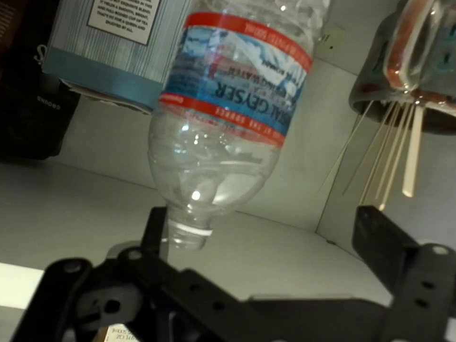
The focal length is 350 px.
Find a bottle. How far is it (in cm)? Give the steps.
Position in the image: (222, 115)
Endpoints: (163, 91), (285, 134)
Span in pixels = √((285 - 163)² + (134 - 91)²) = 129 px
Actual span ≈ 5.6 cm
Distance = focal length × actual span / span in pixels = 350 × 5.6 / 129 = 15.2 cm
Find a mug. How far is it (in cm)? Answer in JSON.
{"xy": [429, 69], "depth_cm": 20.2}
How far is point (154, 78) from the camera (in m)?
0.23
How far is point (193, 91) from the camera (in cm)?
14.2
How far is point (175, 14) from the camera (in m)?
0.22
